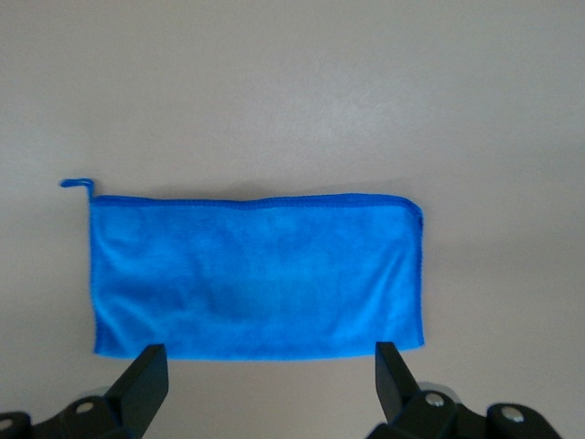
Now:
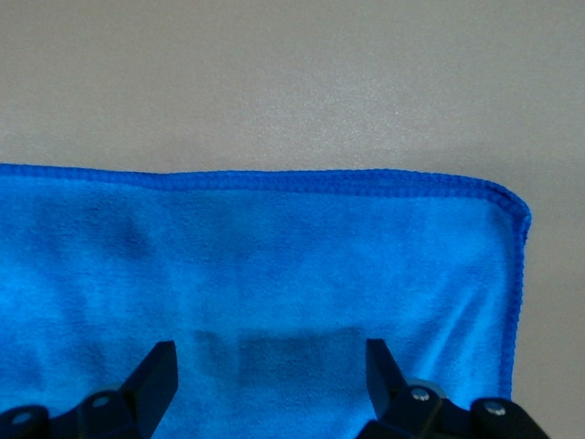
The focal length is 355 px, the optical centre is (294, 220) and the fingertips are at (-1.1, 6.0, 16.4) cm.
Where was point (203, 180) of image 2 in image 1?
[261, 203]
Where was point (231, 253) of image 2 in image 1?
[276, 238]
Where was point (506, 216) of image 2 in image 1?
[411, 214]
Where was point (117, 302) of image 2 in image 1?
[218, 265]
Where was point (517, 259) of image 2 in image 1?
[419, 235]
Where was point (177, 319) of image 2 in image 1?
[249, 273]
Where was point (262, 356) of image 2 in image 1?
[292, 290]
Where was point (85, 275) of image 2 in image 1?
[202, 253]
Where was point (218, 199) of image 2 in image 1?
[268, 212]
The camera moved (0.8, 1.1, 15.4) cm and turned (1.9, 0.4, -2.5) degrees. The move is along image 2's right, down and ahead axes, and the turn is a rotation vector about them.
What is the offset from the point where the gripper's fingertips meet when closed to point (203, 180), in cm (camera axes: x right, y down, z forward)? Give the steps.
In image 1: (261, 203)
Lens distortion: small
Without the rotation = (261, 203) rotated by (-1.9, -0.4, 2.5) degrees = (259, 213)
Shift in x = 259 - 203 = 56 px
Pixels from centre = 259 - 294 = -35 px
Depth = (focal length * move right - pixels from centre * move ahead) / shift = (355 * 0.8 - (-35) * 15.4) / 56 = (284 - (-539)) / 56 = 823 / 56 = 14.7 cm
Right of the camera = (x - centre x) * depth / focal length = (203 - 294) * 14.7 / 355 = -3.8 cm
Down from the camera = (y - centre y) * depth / focal length = (180 - 220) * 14.7 / 355 = -1.7 cm
From the fingertips = (right, down, depth) - fingertips = (-3.8, -1.7, 14.7) - (-1.1, 6.0, 16.4) = (-2.7, -7.7, -1.7) cm
If I closed now, would that point be between the fingertips? no
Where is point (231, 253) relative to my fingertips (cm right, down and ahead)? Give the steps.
In image 1: (276, 238)
Lens distortion: small
Without the rotation = (276, 238) rotated by (-1.9, -0.4, 2.5) degrees = (272, 249)
Shift in x = 272 - 231 = 41 px
Pixels from centre = 272 - 294 = -22 px
Depth = (focal length * move right - pixels from centre * move ahead) / shift = (355 * 0.8 - (-22) * 15.4) / 41 = (284 - (-338.8)) / 41 = 622.8 / 41 = 15.2 cm
Right of the camera = (x - centre x) * depth / focal length = (231 - 294) * 15.2 / 355 = -2.7 cm
Down from the camera = (y - centre y) * depth / focal length = (253 - 220) * 15.2 / 355 = 1.4 cm
From the fingertips = (right, down, depth) - fingertips = (-2.7, 1.4, 15.2) - (-1.1, 6.0, 16.4) = (-1.6, -4.6, -1.2) cm
If I closed now, would that point be between the fingertips? no
